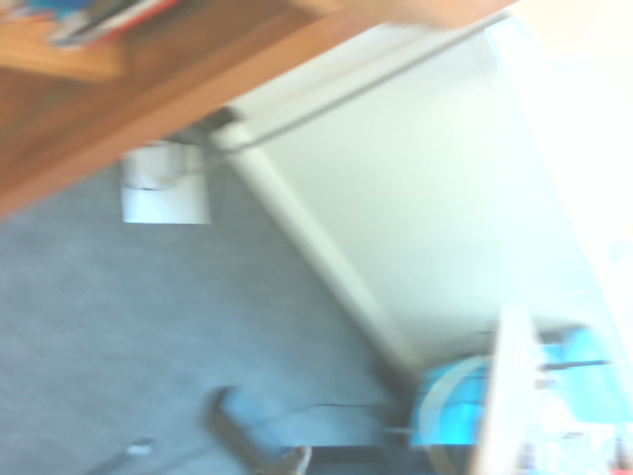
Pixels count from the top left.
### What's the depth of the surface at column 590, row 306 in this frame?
1.9 m

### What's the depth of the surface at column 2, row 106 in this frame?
0.6 m

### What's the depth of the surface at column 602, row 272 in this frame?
1.8 m

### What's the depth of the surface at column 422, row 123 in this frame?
1.6 m

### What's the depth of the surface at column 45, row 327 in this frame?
1.2 m

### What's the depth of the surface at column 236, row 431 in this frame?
1.6 m

